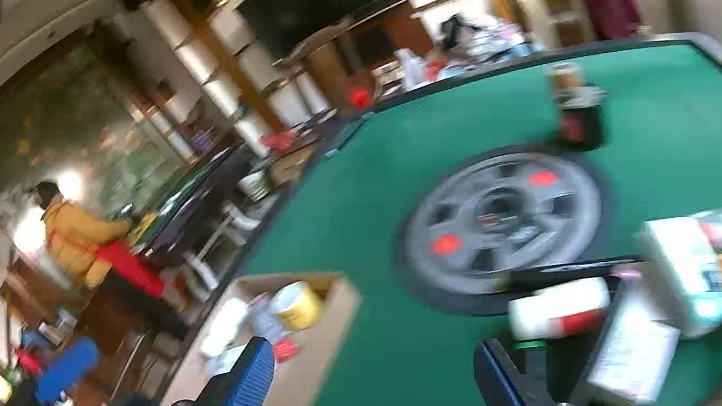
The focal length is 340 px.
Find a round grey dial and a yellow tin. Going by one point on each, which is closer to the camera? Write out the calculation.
Round grey dial: pixel (503, 226), depth: about 29.1 cm
Yellow tin: pixel (297, 306), depth: about 32.4 cm
Depths: 29.1 < 32.4
Closer to the camera: round grey dial
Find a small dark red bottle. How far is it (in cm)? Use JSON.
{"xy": [577, 112], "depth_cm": 26.9}
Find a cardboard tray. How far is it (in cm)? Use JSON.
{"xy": [324, 346], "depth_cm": 28.3}
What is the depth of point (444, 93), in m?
0.593
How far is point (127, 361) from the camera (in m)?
1.398
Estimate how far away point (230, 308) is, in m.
0.391
